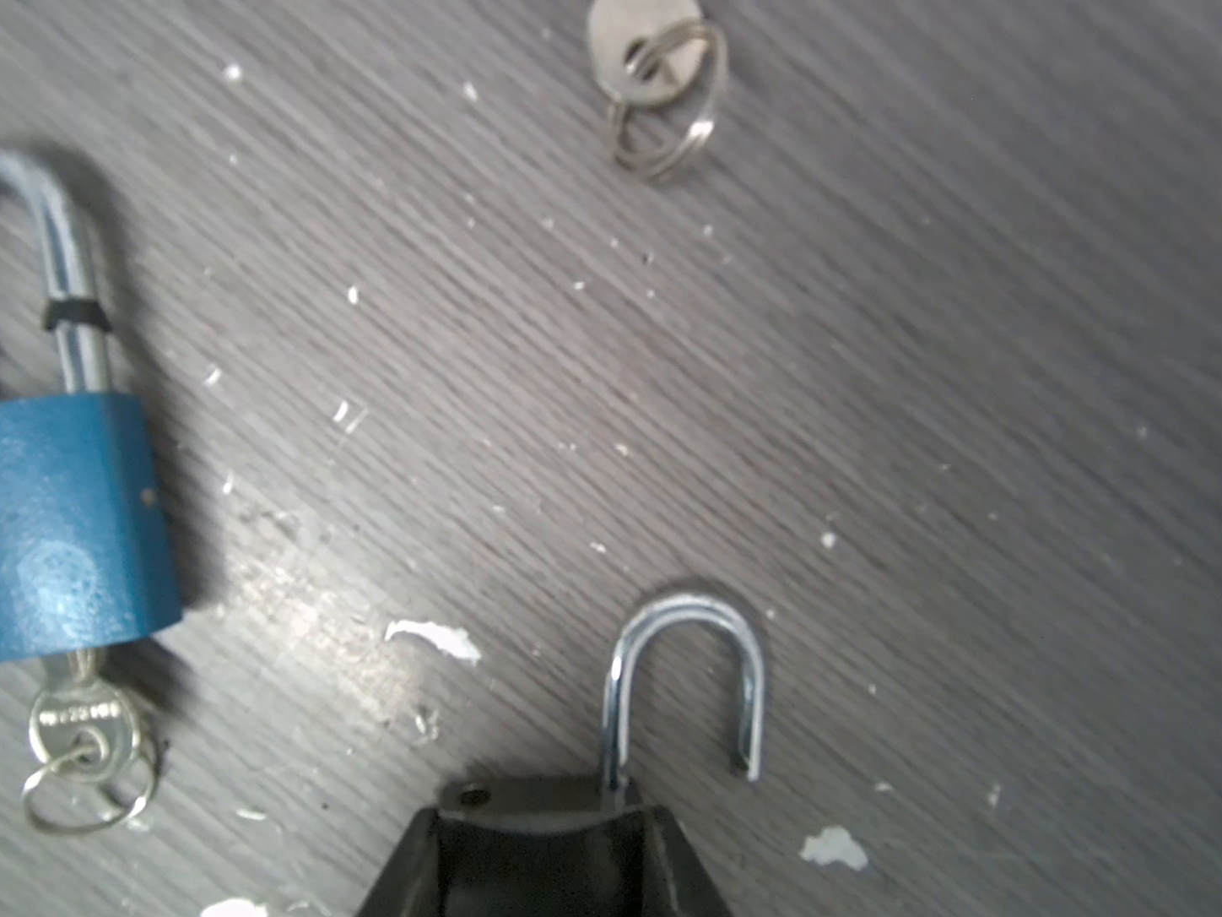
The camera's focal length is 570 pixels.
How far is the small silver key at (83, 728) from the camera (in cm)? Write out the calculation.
Physical span ≈ 1.7 cm
Edges: (57, 681), (113, 779)
Span in pixels = √((113 − 57)² + (779 − 681)²) = 113 px
Distance from the camera = focal length × physical span ÷ span in pixels = 570 × 1.7 ÷ 113 = 8.6 cm
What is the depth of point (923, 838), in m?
0.095
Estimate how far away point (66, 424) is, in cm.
8.0
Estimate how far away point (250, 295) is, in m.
0.090
